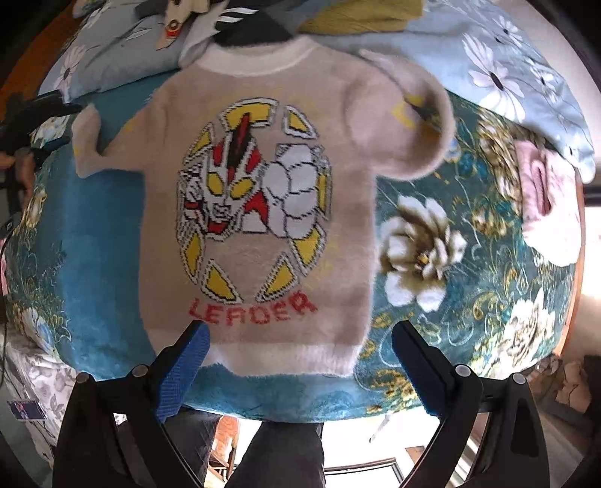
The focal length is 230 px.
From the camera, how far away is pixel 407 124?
0.791 ft

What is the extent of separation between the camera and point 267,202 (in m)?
0.250

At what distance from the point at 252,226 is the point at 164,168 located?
0.449 feet

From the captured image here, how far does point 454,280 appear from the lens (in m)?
0.291

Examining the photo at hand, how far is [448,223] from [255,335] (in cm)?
30.5

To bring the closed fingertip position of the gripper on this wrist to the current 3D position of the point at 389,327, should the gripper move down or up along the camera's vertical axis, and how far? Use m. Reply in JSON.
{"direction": "down", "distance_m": 0.060}

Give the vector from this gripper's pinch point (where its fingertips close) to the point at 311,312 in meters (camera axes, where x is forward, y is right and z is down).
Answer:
(0.127, 0.014, 0.027)

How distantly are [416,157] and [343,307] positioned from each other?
0.669 feet

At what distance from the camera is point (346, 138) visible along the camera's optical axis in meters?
0.248

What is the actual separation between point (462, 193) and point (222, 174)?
1.139ft

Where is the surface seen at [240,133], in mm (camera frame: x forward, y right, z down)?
(236, -67, -143)

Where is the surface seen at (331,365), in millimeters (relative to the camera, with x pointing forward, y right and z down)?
(259, 40, 133)

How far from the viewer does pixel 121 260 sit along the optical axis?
0.804 feet

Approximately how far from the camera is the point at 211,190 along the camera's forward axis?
24.5 centimetres

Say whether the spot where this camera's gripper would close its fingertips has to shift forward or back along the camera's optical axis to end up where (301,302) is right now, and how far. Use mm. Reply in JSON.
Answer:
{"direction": "forward", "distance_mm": 127}

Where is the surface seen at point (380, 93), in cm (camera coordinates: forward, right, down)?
(23.3, 10.7, -21.3)

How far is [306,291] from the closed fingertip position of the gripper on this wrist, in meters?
0.128

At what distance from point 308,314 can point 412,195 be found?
0.209 m

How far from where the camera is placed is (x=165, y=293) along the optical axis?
24.2 centimetres

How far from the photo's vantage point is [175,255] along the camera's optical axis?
243mm

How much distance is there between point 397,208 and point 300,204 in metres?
0.131
